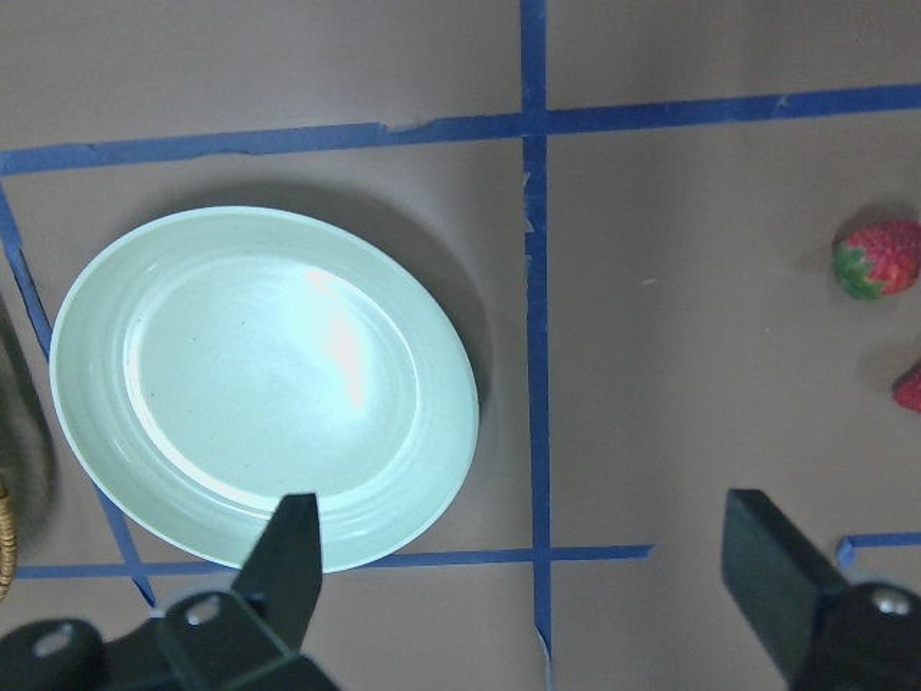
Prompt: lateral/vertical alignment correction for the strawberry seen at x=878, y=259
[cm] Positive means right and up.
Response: 15, 5

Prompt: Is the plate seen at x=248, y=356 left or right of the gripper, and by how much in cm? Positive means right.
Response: -12

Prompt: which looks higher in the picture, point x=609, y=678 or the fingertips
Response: the fingertips

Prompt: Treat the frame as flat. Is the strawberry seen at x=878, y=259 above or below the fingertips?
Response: above

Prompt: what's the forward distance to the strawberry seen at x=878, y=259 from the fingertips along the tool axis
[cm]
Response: 13

